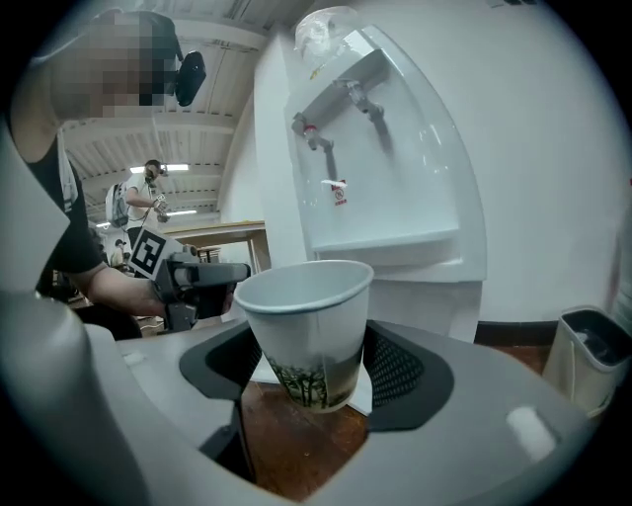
Operator: Which is the more faraway one, the surface at column 259, row 137 or the surface at column 345, row 353?
(1) the surface at column 345, row 353 (2) the surface at column 259, row 137
Robot: 2
Operator: Range to the surface at column 243, row 200?
(1) 2131 mm (2) 3479 mm (3) 5679 mm
Robot: 1
Operator: For this image, determine the depth of the surface at column 407, row 151.
(1) 88 mm (2) 165 mm
Robot: 2
Operator: How far is the surface at column 333, row 308 from where the picture was taken?
(1) 103 mm (2) 51 mm (3) 13 mm (4) 26 mm
Robot: 2
Operator: How far does the surface at column 434, row 251 lie from the point of view of this shot?
(1) 71 mm (2) 141 mm
Robot: 2
